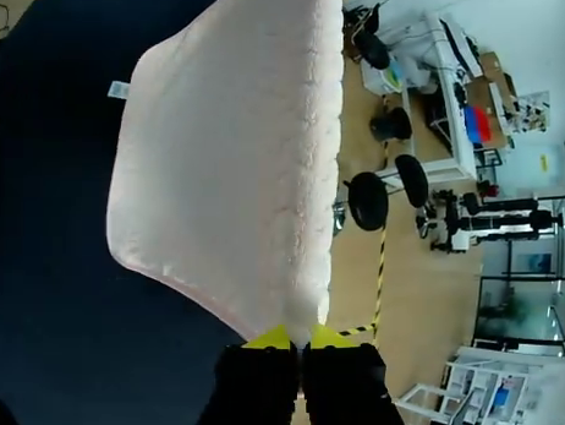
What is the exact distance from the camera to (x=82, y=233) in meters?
0.294

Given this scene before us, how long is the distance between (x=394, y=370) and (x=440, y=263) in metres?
1.261

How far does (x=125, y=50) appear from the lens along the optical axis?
1.095 feet

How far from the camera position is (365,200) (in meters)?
1.206

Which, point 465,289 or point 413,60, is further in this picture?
point 465,289

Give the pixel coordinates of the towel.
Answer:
(237, 163)

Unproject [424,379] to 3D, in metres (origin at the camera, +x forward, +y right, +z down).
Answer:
(2.140, 1.596, 1.872)

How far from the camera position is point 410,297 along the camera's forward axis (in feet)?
6.522

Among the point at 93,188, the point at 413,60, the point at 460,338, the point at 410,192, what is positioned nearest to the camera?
the point at 93,188

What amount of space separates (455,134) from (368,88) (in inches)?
32.82

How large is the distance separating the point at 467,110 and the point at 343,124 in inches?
36.07

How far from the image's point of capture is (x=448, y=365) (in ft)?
8.120

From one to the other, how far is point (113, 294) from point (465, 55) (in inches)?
92.05

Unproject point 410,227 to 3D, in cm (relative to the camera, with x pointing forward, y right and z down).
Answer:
(204.9, 110.9, 11.4)

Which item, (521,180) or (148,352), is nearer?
(148,352)

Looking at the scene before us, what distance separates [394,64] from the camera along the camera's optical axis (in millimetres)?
1694

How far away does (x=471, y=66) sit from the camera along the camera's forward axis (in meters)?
1.386

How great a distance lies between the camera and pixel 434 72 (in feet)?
6.491
